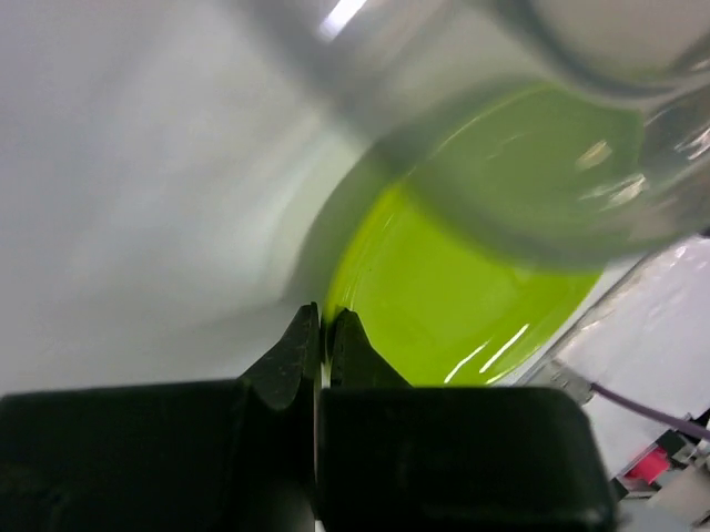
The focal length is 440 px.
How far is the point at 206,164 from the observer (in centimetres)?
10.9

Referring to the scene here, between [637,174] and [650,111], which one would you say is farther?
[637,174]

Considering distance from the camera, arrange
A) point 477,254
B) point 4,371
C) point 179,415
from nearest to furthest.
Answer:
point 179,415
point 4,371
point 477,254

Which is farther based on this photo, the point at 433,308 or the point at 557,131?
the point at 433,308

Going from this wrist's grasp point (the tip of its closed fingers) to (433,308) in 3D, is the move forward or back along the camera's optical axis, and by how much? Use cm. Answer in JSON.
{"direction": "forward", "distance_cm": 4.3}

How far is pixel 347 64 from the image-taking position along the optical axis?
0.362 feet

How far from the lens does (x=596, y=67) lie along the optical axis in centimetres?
15.7

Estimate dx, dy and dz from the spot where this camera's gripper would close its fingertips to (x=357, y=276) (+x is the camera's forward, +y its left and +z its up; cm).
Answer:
(1.0, -0.6, 1.5)

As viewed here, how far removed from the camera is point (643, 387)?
406 mm

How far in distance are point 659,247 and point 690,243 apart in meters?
0.03

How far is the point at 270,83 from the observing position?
0.342 feet

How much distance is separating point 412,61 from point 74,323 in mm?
116

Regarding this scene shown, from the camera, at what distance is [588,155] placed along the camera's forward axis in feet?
0.60

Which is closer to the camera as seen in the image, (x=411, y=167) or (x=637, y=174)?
(x=411, y=167)

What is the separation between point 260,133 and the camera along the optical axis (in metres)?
0.11

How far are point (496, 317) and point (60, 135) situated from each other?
189 millimetres

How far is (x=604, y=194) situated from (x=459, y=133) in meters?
0.10

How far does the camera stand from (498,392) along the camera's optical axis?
0.03 m

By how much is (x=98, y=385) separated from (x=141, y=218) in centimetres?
6.0

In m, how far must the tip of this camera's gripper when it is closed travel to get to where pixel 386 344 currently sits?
0.05

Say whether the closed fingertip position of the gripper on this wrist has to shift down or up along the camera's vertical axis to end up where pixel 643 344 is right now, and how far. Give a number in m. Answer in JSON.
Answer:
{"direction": "down", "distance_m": 0.042}

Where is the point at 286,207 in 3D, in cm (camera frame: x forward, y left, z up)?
(12.7, 2.1, 1.7)

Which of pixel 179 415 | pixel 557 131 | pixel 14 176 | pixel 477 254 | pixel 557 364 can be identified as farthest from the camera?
pixel 557 364

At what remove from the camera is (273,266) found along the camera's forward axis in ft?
0.45

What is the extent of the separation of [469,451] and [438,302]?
0.16 meters

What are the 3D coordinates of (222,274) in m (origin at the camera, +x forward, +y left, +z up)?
(0.130, 0.041, -0.002)

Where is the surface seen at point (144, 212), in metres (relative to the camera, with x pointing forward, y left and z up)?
(0.109, 0.054, 0.014)
